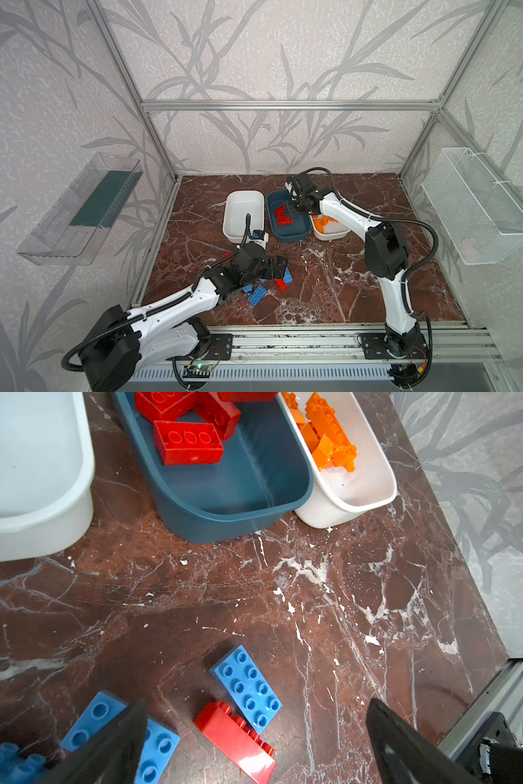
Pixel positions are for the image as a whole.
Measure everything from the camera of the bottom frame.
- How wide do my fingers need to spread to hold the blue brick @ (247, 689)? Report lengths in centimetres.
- Approximately 3.2 cm.
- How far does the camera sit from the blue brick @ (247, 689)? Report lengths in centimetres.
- The camera is 18.8 cm from the blue brick @ (247, 689).
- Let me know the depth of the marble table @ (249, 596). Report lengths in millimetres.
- Close to 236 mm.
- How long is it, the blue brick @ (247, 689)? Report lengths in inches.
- close to 2.6 in
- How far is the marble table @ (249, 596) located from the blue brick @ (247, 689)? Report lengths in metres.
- approx 0.087 m
